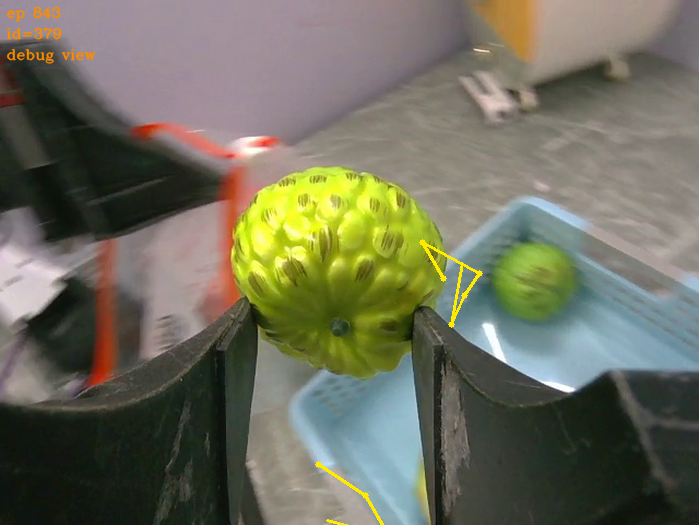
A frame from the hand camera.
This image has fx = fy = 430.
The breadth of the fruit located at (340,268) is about 6 centimetres.
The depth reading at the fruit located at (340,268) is 12 centimetres.
